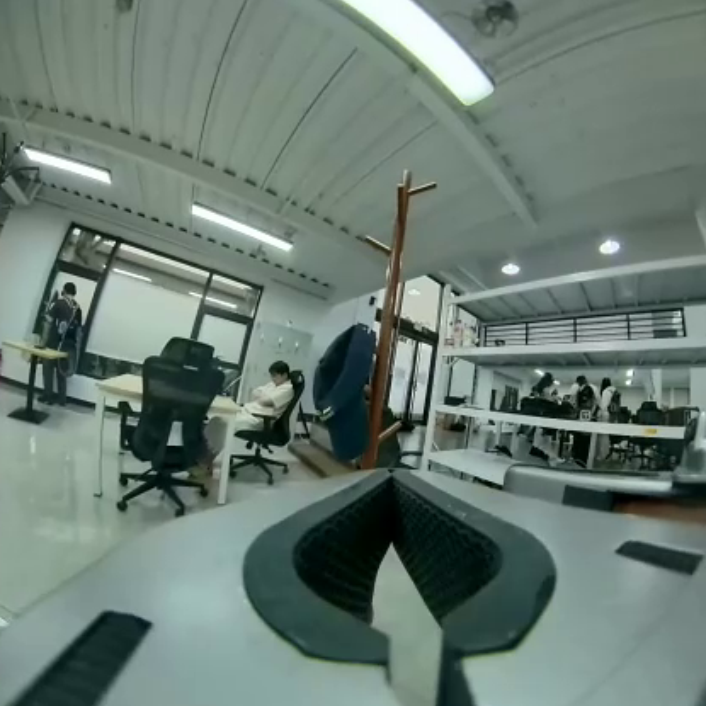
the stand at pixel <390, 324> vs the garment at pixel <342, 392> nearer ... garment
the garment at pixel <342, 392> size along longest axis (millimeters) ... 269
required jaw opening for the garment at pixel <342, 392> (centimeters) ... 11.7
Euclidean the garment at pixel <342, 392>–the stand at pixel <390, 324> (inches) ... 8.4
